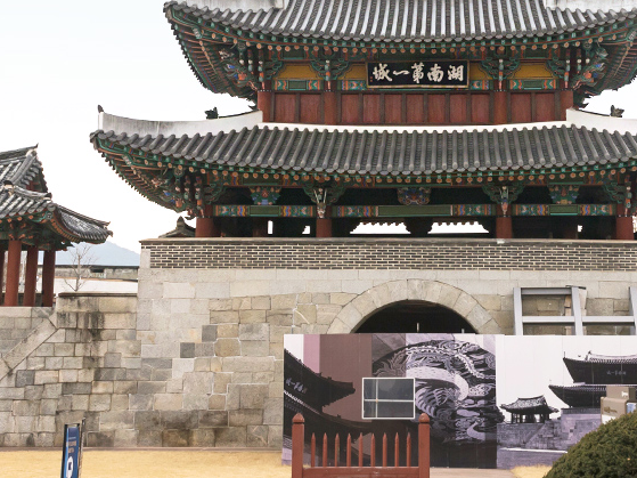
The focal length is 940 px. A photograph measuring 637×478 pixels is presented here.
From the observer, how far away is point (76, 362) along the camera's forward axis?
67.7 ft

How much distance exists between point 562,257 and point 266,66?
853 cm

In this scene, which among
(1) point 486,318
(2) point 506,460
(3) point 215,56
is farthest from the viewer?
(3) point 215,56

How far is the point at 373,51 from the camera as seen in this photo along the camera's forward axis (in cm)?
2235

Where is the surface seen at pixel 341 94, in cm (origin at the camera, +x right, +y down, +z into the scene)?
(57, -359, 2323)

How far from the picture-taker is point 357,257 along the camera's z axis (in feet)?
67.8

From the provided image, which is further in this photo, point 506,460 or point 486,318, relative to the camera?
point 486,318

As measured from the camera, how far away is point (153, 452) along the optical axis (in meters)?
19.4

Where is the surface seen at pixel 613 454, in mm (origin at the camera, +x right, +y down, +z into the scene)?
(2591, 1890, 8181)

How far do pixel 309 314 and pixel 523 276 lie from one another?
4.71 metres

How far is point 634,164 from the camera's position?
19893mm

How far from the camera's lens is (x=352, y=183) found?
69.3ft

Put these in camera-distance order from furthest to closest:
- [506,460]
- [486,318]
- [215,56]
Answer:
[215,56] → [486,318] → [506,460]

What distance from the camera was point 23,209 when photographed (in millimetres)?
23728

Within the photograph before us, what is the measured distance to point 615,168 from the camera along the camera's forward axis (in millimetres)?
19934

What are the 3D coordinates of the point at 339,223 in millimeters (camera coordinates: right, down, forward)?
(517, -397, 22985)

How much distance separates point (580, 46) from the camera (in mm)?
22013

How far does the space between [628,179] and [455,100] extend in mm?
4702

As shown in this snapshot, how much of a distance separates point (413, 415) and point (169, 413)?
19.4 ft

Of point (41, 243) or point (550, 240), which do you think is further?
point (41, 243)

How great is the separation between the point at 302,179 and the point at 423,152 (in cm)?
292

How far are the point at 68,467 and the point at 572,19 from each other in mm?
17309

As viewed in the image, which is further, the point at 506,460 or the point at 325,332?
the point at 325,332
